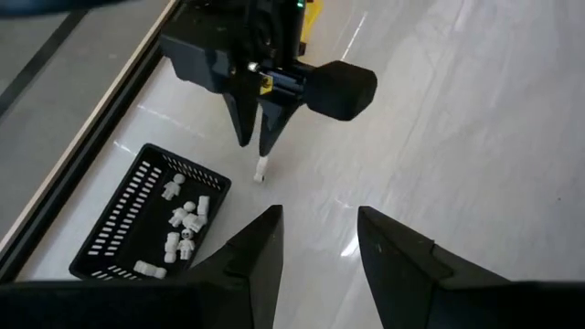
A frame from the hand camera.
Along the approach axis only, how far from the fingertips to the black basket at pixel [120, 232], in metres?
0.200m

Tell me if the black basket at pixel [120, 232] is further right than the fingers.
no

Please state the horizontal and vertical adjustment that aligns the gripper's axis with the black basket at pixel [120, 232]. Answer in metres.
left by 0.216m; down by 0.134m

